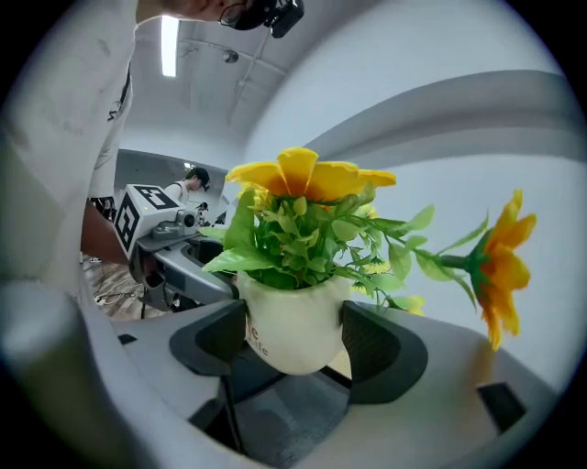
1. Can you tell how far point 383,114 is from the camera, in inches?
13 inches.
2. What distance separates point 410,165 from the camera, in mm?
351 millimetres.
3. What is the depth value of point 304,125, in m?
0.65 metres.
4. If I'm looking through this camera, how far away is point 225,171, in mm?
2509 millimetres.
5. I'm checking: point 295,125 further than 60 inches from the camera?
No.
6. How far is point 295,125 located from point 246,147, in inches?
75 inches.
